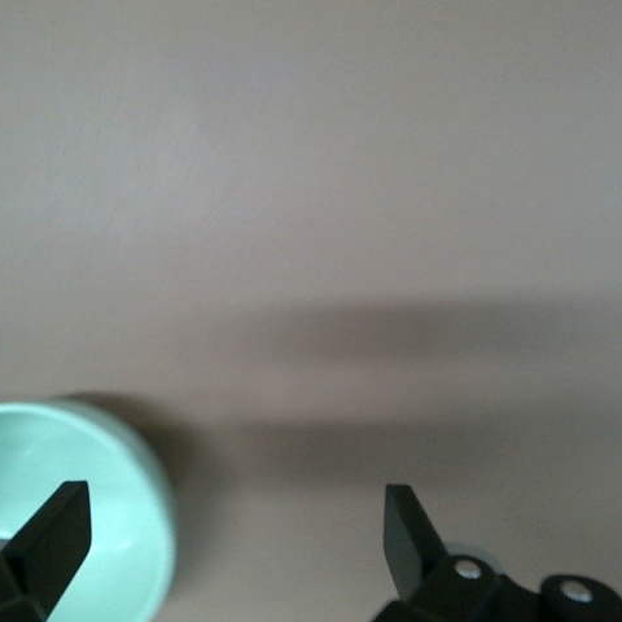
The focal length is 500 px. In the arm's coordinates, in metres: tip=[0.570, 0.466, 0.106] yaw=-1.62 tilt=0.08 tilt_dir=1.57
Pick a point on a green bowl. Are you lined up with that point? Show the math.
Green bowl: pixel (13, 500)
Spot straight below the gripper: (269, 399)
Error right in the image ≈ -0.140 m
Error up in the image ≈ -0.054 m
Image right, in the arm's axes = (cos(yaw), sin(yaw)) = (cos(-1.62), sin(-1.62)) = (-0.049, -0.999)
Image up, in the arm's axes = (-sin(yaw), cos(yaw)) = (0.999, -0.049)
Move = error right · image right + error up · image up = -0.140 · (-0.049, -0.999) + (-0.054) · (0.999, -0.049) = (-0.047, 0.143) m
Goal = tip + move = (0.570, 0.466) + (-0.047, 0.143) = (0.523, 0.609) m
Length of the move = √((-0.047)² + 0.143²) = 0.151 m
Lined up (within 0.02 m)? 0.151 ≥ 0.02, so no
